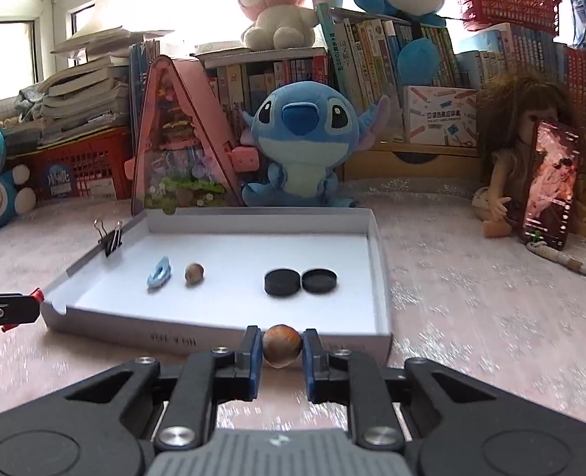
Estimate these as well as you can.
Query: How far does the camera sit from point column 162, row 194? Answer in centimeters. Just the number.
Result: 50.5
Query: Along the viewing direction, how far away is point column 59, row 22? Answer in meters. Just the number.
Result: 0.680
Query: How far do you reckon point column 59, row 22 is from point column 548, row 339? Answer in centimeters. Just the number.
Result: 119.8
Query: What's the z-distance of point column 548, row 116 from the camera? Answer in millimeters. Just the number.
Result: 363
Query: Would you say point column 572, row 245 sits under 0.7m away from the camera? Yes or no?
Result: yes
